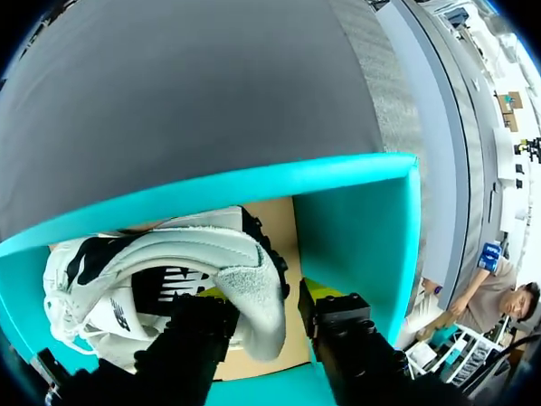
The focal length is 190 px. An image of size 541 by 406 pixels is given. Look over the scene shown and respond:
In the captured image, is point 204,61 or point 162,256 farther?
point 204,61

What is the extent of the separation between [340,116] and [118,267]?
24.5 centimetres

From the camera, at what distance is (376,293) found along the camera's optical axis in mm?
79

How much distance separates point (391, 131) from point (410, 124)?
2.41 inches

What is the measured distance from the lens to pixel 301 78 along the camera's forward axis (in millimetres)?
180

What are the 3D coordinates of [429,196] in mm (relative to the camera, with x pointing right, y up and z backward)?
(281, 13, -253)

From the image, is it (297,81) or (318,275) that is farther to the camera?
(297,81)

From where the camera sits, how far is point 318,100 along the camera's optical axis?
0.187m

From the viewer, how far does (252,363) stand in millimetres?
200

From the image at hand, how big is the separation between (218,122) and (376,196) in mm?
154

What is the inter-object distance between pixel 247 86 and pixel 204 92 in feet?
0.144

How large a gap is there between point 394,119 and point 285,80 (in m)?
0.172

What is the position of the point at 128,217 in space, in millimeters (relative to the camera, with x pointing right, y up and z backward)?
(-36, -3, -38)

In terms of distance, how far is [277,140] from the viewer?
0.182 meters

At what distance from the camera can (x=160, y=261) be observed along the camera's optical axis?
3.34 inches

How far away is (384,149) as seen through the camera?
21.5 centimetres

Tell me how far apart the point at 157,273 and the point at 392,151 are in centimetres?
30.3

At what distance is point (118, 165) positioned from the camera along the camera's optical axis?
149 mm

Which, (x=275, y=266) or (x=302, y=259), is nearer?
(x=275, y=266)

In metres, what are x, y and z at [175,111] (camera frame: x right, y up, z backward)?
(-0.094, 0.091, -0.157)

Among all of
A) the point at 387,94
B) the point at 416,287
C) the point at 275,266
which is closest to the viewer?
the point at 275,266

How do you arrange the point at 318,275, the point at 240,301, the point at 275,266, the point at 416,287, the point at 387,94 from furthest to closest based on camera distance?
1. the point at 416,287
2. the point at 387,94
3. the point at 318,275
4. the point at 275,266
5. the point at 240,301

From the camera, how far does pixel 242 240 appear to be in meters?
0.108
